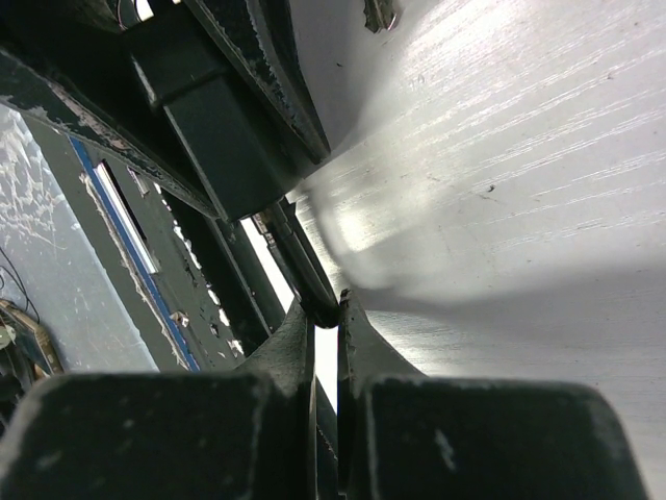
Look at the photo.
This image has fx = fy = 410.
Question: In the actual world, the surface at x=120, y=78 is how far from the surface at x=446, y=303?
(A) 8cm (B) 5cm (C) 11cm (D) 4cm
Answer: (C)

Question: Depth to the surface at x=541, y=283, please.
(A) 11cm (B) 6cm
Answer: (A)

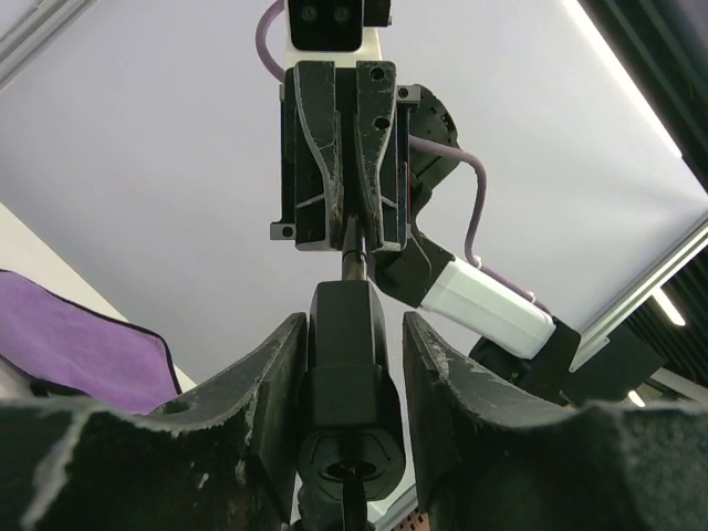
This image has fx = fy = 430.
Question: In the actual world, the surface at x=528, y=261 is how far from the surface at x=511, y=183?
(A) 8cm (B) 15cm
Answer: (B)

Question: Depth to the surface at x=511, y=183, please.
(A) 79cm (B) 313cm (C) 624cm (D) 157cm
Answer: (A)

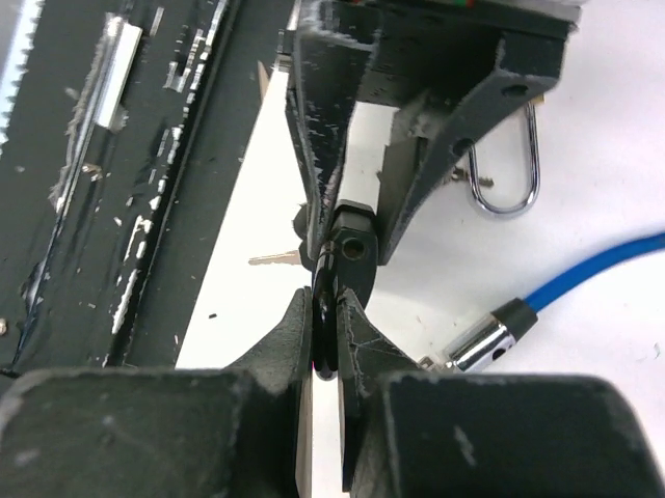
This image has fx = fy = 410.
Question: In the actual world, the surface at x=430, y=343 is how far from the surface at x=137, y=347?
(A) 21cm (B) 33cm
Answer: (A)

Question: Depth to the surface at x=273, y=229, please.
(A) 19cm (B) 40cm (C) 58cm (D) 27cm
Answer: (D)

